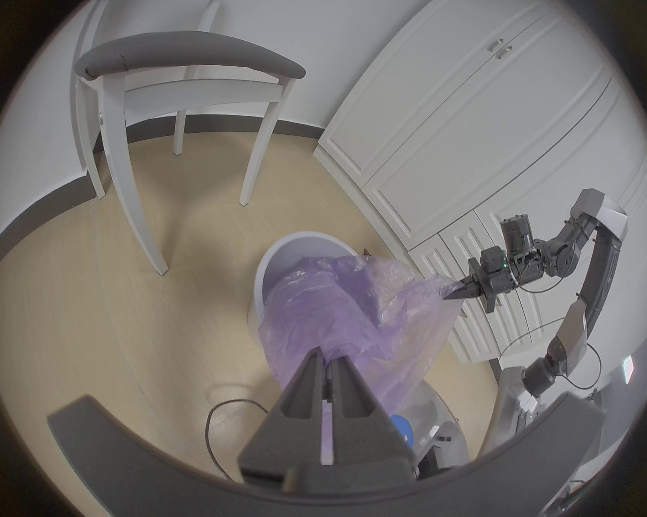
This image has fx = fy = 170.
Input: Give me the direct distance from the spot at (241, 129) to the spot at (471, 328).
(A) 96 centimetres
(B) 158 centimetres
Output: (B) 158 centimetres
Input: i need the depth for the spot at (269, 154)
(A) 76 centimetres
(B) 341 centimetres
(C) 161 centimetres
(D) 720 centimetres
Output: (A) 76 centimetres
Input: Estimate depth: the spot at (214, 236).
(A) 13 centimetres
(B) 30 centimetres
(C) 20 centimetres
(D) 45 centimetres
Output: (D) 45 centimetres
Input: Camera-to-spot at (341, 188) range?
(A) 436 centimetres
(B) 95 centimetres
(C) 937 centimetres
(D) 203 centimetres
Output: (B) 95 centimetres
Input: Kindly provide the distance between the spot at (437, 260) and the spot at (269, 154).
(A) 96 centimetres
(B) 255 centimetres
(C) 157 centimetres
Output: (A) 96 centimetres
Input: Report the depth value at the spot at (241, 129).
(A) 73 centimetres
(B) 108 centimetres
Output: (A) 73 centimetres
